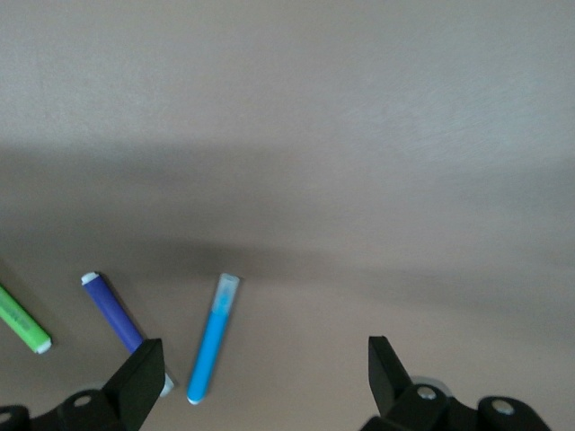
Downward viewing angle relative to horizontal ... 77°
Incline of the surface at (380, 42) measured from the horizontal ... 0°
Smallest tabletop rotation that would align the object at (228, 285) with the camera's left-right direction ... 73°
